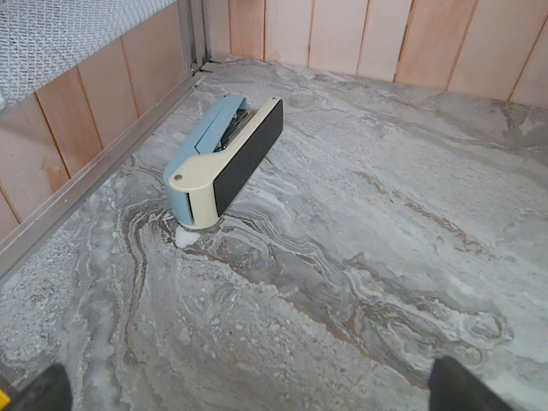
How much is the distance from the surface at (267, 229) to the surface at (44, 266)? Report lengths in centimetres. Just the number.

17.0

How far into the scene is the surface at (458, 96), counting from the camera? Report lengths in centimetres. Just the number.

43.9

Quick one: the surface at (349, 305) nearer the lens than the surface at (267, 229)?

yes

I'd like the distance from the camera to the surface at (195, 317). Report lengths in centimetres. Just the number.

24.4

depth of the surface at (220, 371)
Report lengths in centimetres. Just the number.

22.3

